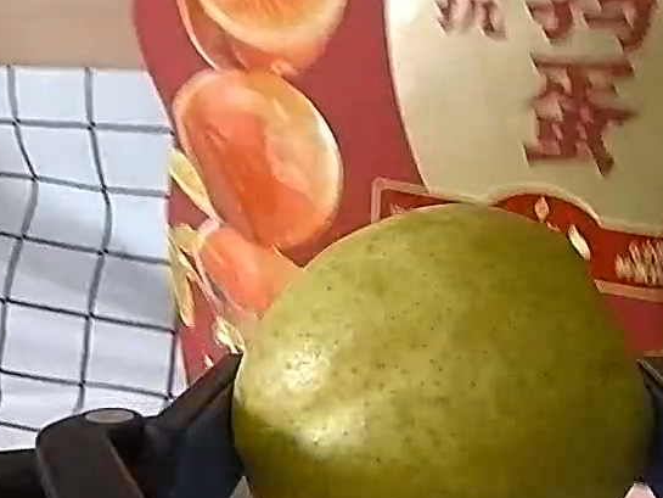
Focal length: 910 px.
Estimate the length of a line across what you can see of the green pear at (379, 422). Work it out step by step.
Actual size ≈ 5.3 cm
Edge pixels: (244, 473), (621, 331)
Size in the image = √((621 - 244)² + (473 - 331)²) = 403 px
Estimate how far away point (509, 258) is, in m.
0.12
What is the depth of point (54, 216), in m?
0.47
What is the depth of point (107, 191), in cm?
46.7
